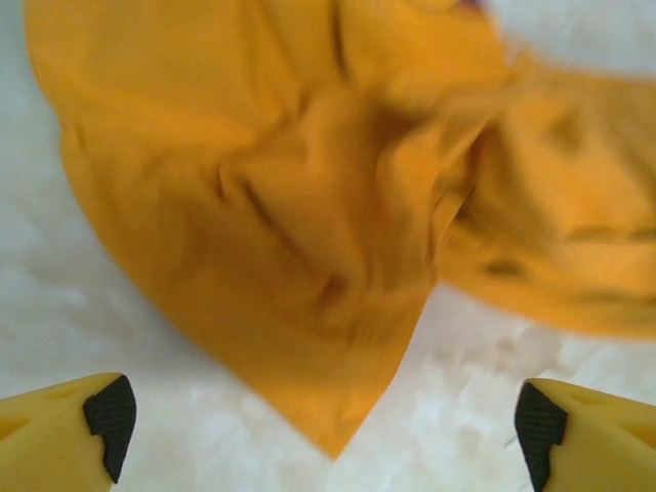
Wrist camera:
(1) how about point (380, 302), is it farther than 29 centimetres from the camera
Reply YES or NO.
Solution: NO
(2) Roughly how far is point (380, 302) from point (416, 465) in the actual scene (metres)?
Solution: 0.073 metres
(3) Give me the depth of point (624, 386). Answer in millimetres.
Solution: 212 millimetres
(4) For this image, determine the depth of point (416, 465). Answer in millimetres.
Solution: 177 millimetres
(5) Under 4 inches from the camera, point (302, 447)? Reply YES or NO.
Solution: NO
